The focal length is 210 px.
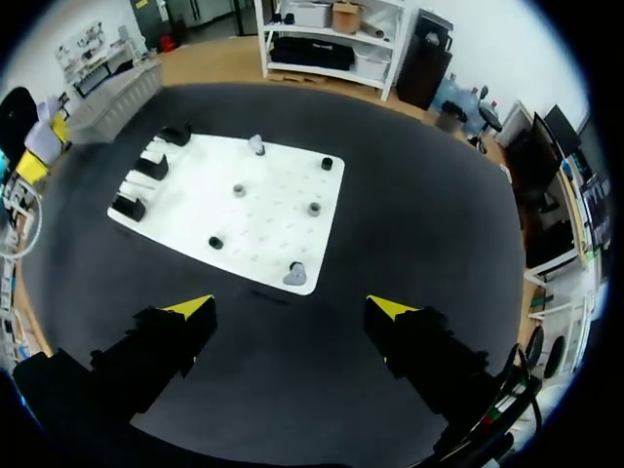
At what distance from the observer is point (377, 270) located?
18.9cm

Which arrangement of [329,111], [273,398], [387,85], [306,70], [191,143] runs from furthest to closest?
1. [306,70]
2. [387,85]
3. [329,111]
4. [191,143]
5. [273,398]

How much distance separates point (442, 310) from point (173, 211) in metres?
0.319

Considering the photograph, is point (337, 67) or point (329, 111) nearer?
point (329, 111)

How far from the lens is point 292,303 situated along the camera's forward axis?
17.7 centimetres

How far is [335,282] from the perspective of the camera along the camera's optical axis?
18.5 cm

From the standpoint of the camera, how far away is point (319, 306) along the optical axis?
17.7cm

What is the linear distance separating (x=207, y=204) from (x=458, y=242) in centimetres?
30.3

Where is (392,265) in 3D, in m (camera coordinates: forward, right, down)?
(0.191, 0.095, 0.038)

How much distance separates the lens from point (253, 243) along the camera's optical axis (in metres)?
0.192

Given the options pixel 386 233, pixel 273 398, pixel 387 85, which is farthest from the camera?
pixel 387 85

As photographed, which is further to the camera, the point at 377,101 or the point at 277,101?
the point at 377,101

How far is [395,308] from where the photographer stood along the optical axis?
0.083 m

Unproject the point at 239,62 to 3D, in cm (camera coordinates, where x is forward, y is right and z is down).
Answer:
(180.1, -70.1, -196.4)

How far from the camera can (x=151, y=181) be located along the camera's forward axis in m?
0.219

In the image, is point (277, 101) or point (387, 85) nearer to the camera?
point (277, 101)

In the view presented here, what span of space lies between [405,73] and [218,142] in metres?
1.993

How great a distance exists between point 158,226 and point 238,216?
3.90 inches

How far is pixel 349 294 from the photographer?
181 mm

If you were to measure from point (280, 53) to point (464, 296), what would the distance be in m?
2.131

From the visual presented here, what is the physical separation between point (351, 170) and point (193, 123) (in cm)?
25.7

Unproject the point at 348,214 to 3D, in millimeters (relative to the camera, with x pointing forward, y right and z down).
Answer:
(212, 52, -14)

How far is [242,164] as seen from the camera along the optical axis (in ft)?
0.747
